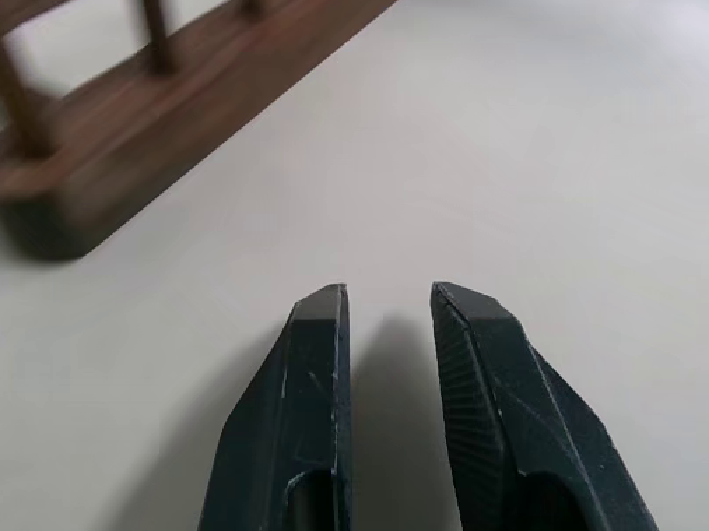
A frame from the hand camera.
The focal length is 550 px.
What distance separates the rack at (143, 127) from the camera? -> 12.4 centimeters from the camera.
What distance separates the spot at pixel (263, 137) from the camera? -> 15.3 centimeters from the camera.
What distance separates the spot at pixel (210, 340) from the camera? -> 10.8 centimeters from the camera.
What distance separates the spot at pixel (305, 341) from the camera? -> 7.7 centimeters from the camera.
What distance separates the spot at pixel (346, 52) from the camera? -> 18.5 centimeters from the camera.
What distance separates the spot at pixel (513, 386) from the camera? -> 6.9 centimeters from the camera.
